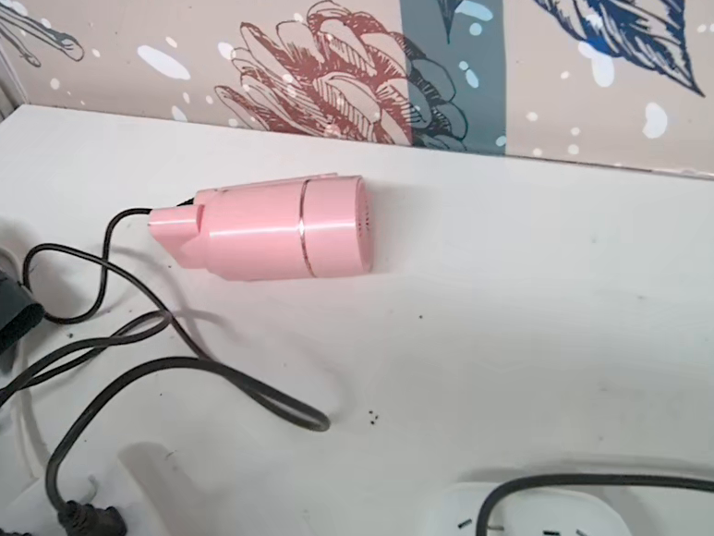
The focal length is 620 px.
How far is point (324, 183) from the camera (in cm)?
44.3
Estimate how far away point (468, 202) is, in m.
0.494
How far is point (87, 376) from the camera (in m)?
0.455
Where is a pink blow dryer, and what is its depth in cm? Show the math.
Location: (272, 229)
Opposite edges: (157, 240), (369, 222)
Apparent size = sqrt((369 - 157)^2 + (240 - 222)^2) = 213 px
Actual size ≈ 15.8 cm
Depth = focal length * actual size / apparent size = 620 * 15.8 / 213 = 46.0 cm
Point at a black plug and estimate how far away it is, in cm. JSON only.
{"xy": [93, 526], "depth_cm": 31.7}
